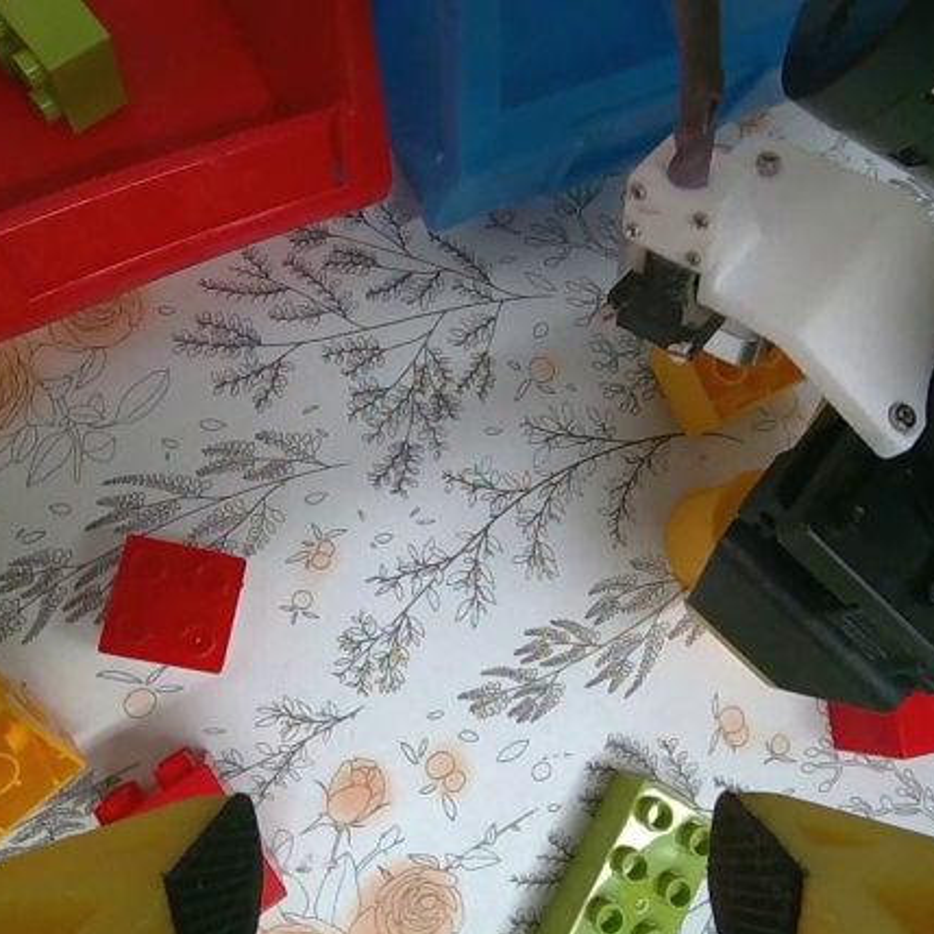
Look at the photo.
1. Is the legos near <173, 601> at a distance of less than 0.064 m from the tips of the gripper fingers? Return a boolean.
False
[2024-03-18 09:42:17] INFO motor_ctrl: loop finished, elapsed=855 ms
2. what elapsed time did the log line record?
the elapsed time was 855 ms.
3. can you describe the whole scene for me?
a white surface printed with leafy branches and peach flowers has red, yellow and green toy bricks spread over it. a red bin with a green brick inside sits at the top left, next to a blue bin. a black and white robotic device comes in from the right, and two yellow and black gripper fingertips show at the bottom.
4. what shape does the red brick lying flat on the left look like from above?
roughly square
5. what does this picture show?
it shows toy building bricks scattered on a white floral-patterned surface, with a red bin, a blue bin and robot gripper parts in view.
